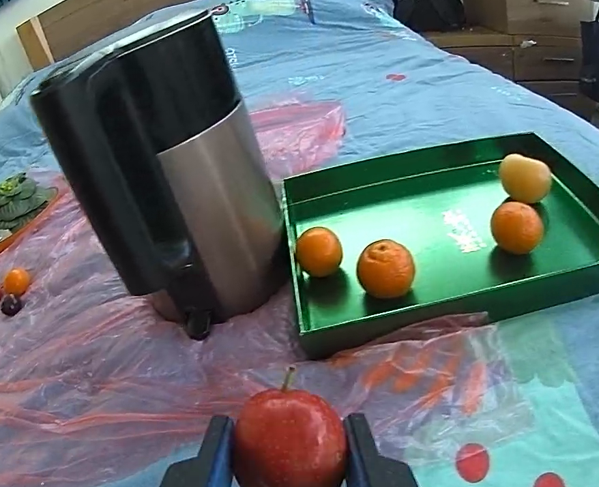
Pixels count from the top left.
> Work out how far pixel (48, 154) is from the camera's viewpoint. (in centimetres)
Pixel (48, 154) sits about 100.8 centimetres away.
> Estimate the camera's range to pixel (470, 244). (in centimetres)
Pixel (470, 244) sits about 34.5 centimetres away.
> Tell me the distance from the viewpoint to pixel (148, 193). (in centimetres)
I'd say 26.3 centimetres.
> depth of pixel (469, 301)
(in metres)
Close to 0.264 metres.
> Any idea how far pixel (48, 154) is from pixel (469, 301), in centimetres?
113.9 centimetres
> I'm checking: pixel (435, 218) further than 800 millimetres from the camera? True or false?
False
